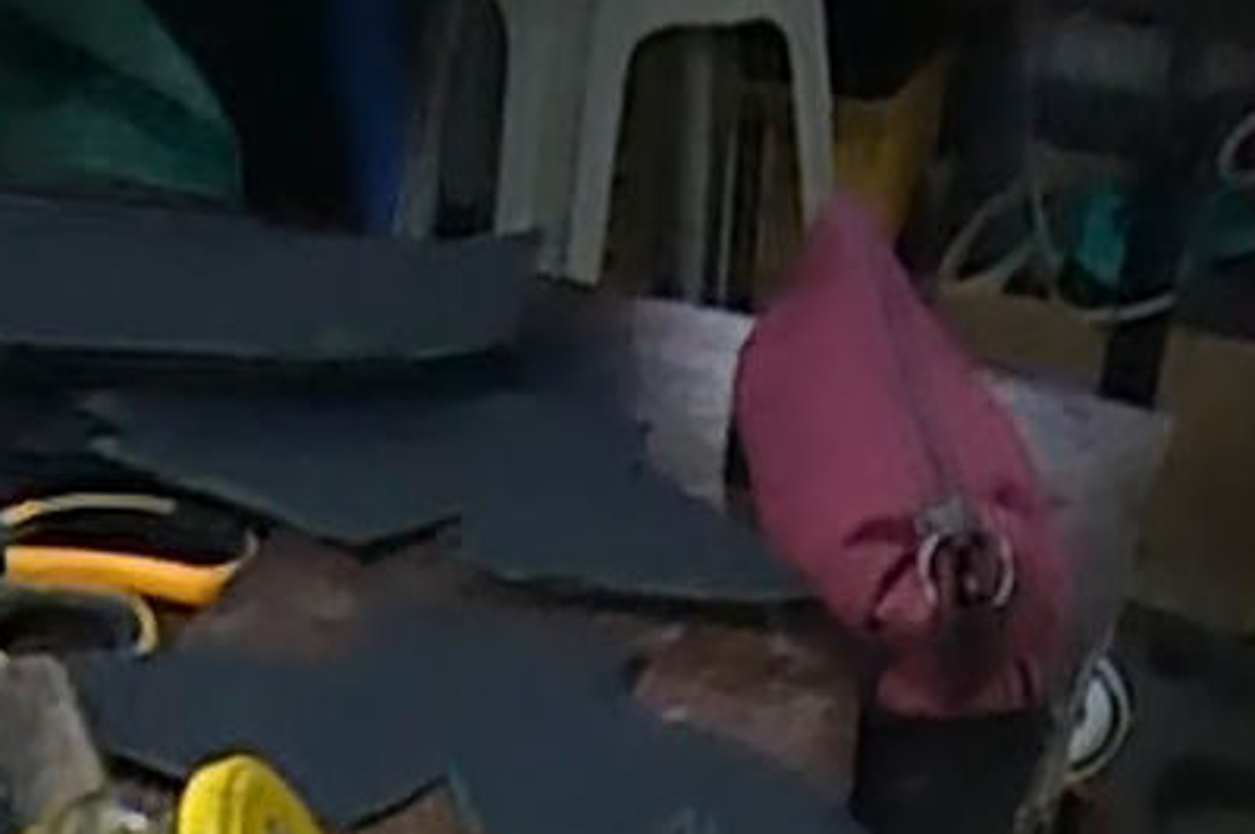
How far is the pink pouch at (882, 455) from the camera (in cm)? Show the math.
Edge pixels: (772, 299), (1045, 701)
True size ≈ 14.3 cm
Size in pixels = √((1045 − 772)² + (701 − 299)²) = 486 px
Focal length ≈ 2440 px
Depth = focal length × true size ÷ size in pixels = 2440 × 14.3 ÷ 486 = 71.8 cm
